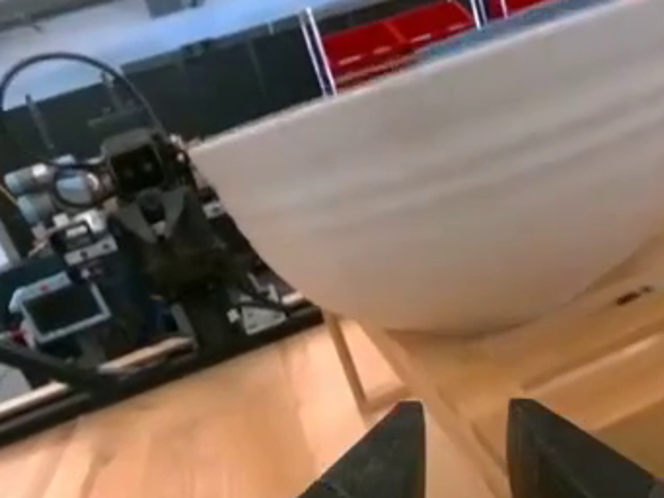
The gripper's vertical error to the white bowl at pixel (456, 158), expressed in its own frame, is 4cm up.
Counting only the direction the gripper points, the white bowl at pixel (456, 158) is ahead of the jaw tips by 3cm.
